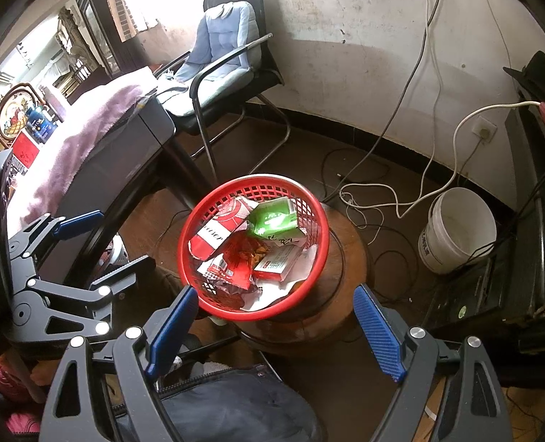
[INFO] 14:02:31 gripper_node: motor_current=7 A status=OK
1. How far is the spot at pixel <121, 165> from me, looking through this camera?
26.3 cm
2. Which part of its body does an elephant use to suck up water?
Its trunk
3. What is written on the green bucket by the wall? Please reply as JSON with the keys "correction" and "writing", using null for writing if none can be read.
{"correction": "The bucket by the wall is white, not green.", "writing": null}
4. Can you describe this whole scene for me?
This is a cluttered indoor corner seen from above, with black gripper arms around a round basket of colorful packets on a stool. A chair with a pale blue cushion stands against a scuffed white wall, near a cloth-covered table. Loose cables trail along the wall and over the dark floor, close to a white bucket.
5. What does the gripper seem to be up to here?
It seems to be picking up or sorting packets in a basket.
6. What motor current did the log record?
The log recorded a motor current of 7 A.
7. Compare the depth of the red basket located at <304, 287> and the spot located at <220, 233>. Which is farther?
The spot located at <220, 233>
